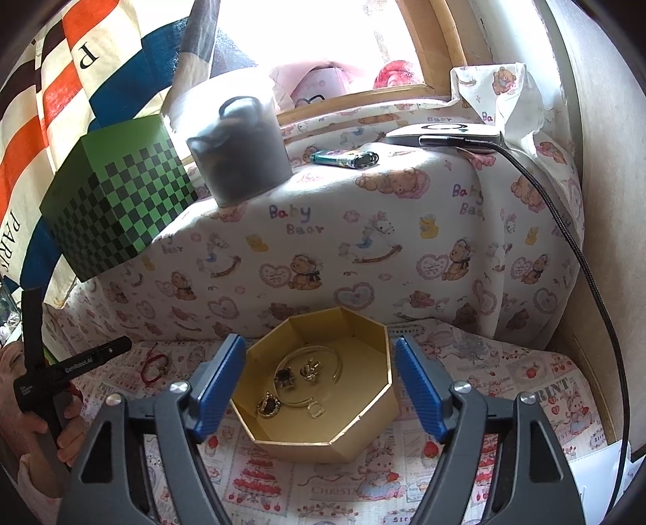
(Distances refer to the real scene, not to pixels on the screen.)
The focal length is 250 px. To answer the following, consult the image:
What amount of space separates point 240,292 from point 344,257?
106 millimetres

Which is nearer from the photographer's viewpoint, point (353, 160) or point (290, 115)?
point (353, 160)

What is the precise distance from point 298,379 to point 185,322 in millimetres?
165

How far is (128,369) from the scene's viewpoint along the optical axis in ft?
0.855

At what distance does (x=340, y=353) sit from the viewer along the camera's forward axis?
211 mm

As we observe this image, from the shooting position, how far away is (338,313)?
0.691 ft

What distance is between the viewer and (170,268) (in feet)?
0.707

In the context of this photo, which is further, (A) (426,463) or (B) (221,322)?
(B) (221,322)

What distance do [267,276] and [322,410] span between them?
12.1 cm

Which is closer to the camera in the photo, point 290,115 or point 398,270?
point 398,270

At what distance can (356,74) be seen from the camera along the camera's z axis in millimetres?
297

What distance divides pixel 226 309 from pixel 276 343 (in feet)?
0.219

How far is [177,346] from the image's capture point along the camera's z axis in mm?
282

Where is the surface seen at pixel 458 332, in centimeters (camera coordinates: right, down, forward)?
(12.2, 5.4, 19.3)

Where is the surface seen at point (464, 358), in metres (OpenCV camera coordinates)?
(0.122, 0.073, 0.177)

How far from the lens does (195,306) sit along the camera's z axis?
0.801ft

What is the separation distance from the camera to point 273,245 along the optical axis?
7.55 inches

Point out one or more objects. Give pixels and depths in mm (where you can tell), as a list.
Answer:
- dark lidded jar [242, 150]: 168 mm
- lighter [347, 158]: 168 mm
- thin gold bangle [338, 356]
- gold octagonal box [365, 416]: 119 mm
